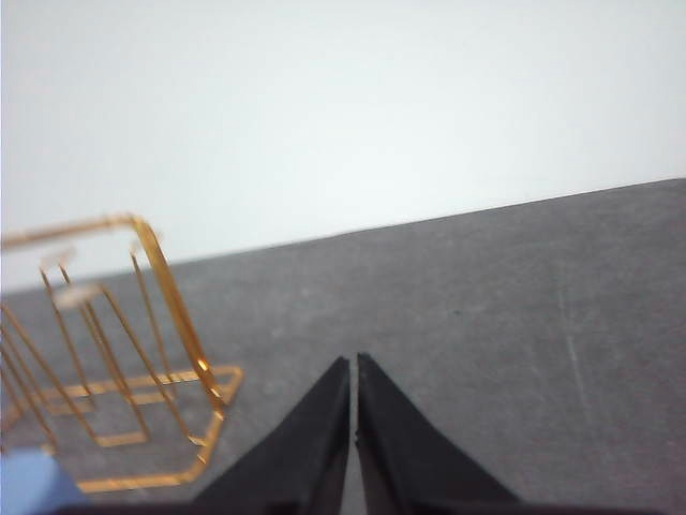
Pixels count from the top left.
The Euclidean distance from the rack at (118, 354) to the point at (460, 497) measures 0.547 meters.
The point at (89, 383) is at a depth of 0.492 meters.
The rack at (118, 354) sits 0.536 meters from the camera.
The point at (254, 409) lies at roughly 0.399 meters from the camera.
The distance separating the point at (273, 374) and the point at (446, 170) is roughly 0.412 meters.
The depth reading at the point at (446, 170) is 0.708 meters.
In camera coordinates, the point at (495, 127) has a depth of 0.679 meters.
